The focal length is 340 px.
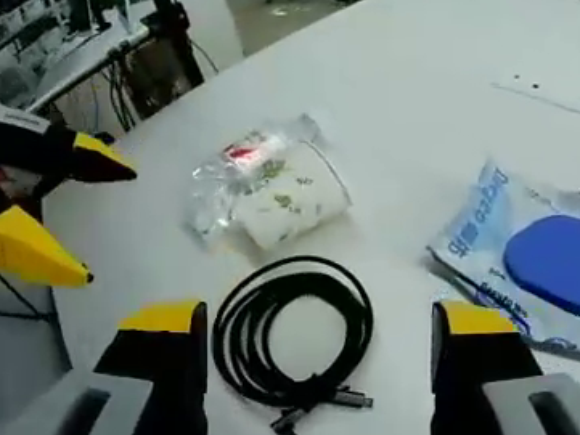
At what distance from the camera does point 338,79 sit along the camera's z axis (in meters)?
0.46

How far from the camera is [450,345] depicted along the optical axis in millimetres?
74

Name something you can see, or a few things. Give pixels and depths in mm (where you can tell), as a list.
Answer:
- cable [294,336]
- cup [298,199]: 256 mm

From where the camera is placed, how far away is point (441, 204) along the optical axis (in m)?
0.27

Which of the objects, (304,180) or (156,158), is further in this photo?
(156,158)

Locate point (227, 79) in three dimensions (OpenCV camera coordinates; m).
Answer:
(-0.117, -0.247, 0.572)

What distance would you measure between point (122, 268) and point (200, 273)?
0.323 ft

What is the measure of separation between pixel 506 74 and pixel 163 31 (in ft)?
2.06

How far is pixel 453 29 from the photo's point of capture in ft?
1.62

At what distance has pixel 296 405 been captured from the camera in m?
0.19

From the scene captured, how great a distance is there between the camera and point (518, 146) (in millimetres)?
282

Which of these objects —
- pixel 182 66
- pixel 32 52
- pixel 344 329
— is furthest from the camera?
pixel 32 52

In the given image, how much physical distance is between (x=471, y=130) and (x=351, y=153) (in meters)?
0.14

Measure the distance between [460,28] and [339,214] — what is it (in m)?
0.47

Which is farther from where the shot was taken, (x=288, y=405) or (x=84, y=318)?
(x=84, y=318)

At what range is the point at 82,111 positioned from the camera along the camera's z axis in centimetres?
148.8

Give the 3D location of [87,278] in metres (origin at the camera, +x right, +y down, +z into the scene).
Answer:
(-0.085, 0.030, 0.124)

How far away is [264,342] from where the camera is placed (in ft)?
0.76
